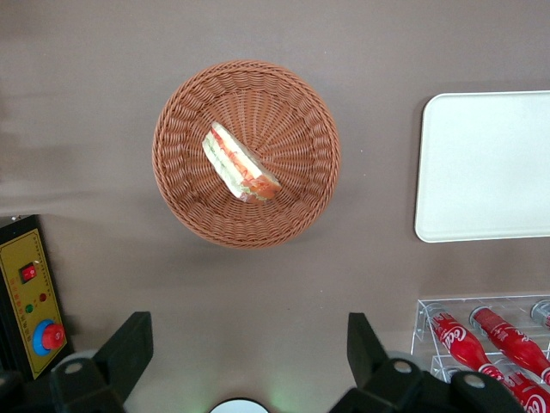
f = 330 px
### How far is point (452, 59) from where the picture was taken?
55.1 centimetres

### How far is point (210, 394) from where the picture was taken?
69.1 centimetres

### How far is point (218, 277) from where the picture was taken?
62.7 centimetres

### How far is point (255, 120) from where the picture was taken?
54.7 centimetres

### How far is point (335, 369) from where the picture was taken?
69.1 centimetres

